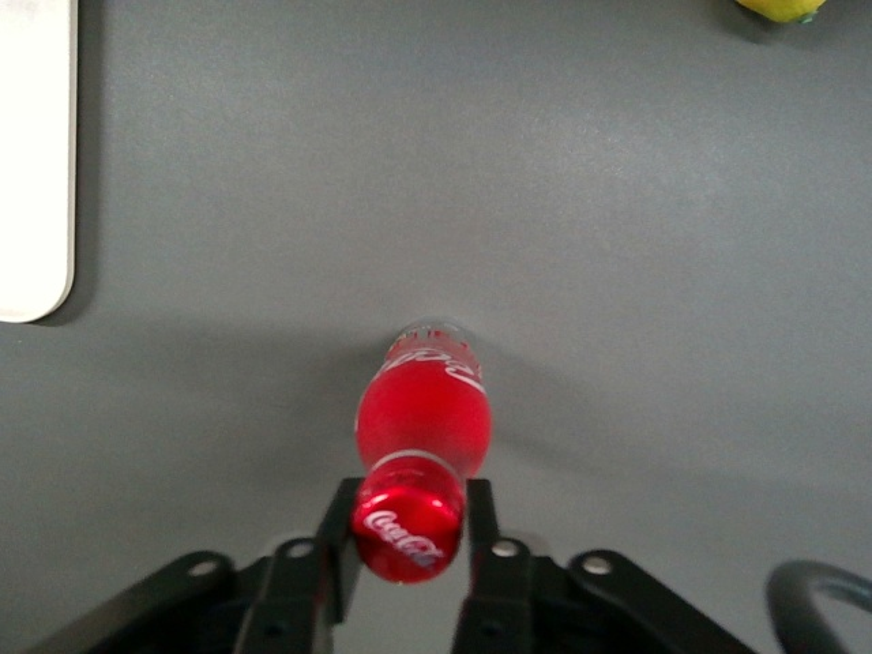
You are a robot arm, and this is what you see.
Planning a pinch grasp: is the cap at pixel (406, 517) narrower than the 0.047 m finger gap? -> yes
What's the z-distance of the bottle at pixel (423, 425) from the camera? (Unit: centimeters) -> 16.2 cm
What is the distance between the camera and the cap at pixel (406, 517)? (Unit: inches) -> 4.8 in
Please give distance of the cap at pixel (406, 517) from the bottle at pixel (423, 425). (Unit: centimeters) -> 4.2 cm
